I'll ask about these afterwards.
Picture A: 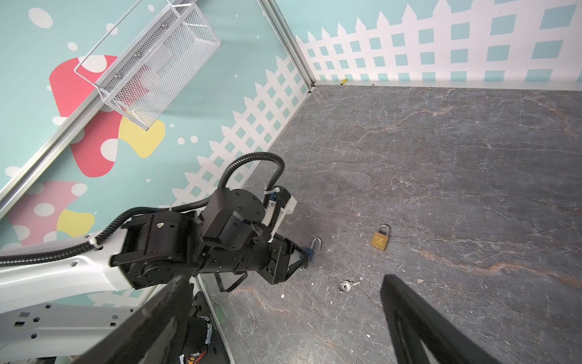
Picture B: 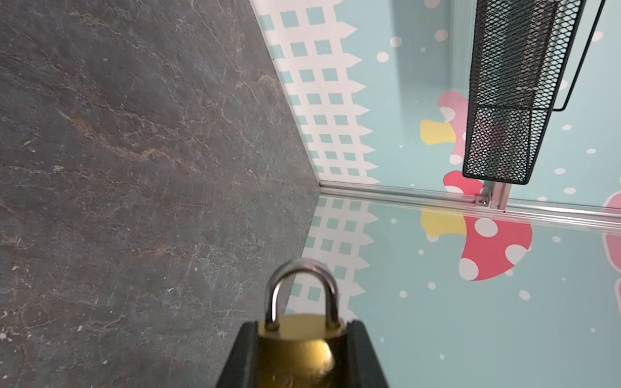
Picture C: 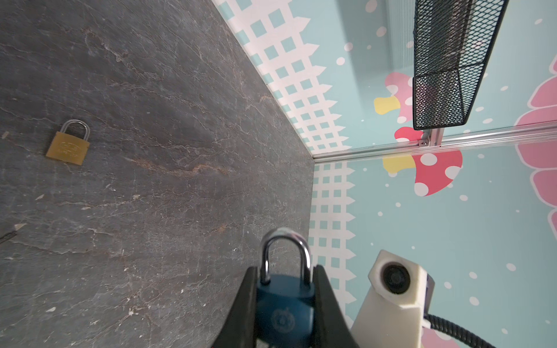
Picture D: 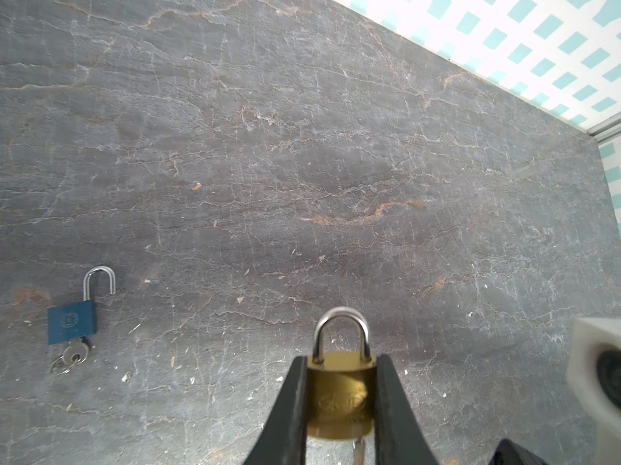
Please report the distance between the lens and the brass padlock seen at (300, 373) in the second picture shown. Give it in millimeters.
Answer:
81
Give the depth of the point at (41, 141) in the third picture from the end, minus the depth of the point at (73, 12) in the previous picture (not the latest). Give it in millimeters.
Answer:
56
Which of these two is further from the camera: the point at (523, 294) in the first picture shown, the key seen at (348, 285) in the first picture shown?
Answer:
key seen at (348, 285) in the first picture shown
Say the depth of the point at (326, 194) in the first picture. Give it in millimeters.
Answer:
489
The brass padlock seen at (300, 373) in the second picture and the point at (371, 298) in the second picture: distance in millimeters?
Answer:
742
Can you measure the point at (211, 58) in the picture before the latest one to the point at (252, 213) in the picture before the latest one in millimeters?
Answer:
309
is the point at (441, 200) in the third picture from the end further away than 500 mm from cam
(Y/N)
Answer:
Y
